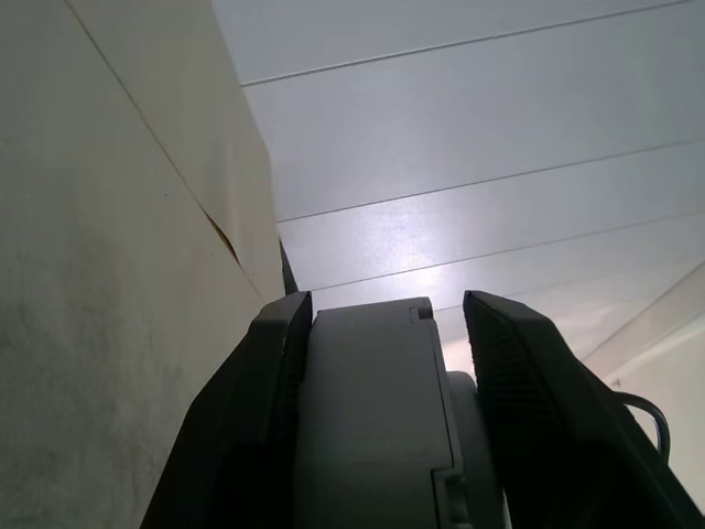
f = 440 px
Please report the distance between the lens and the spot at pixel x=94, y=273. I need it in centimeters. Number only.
20
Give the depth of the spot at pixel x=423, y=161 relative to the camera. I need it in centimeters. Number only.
90
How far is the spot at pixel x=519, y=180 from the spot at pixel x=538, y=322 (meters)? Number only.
0.95
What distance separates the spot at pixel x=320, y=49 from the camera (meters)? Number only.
0.74
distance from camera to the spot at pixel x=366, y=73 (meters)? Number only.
0.78
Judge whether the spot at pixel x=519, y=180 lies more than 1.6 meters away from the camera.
no
